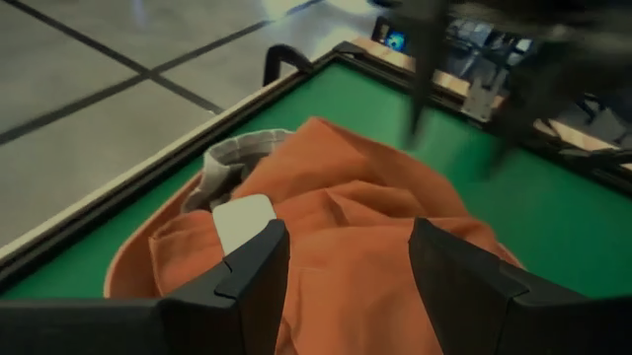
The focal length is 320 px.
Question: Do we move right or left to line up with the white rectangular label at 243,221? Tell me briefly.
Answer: Should be left.

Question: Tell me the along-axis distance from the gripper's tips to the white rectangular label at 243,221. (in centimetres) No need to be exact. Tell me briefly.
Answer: 9 cm forward.

